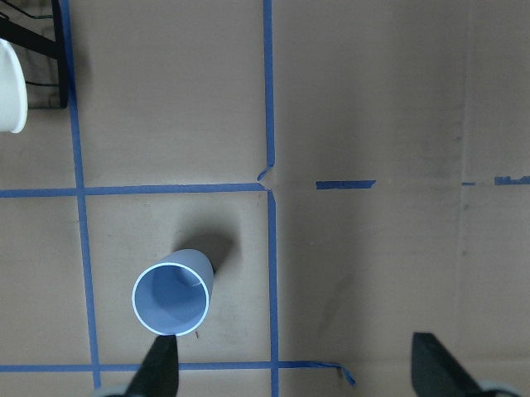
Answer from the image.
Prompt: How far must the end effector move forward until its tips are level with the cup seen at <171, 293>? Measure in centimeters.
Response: 30.4 cm

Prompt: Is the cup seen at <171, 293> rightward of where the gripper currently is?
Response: no

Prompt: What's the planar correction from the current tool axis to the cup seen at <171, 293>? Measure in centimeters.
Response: 13.0 cm to the left, then 9.0 cm down

